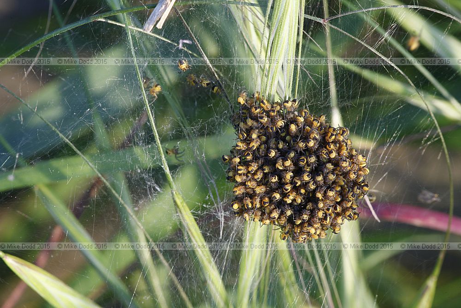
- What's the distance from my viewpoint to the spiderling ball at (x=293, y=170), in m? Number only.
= 0.059
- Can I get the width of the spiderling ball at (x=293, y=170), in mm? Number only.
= 25
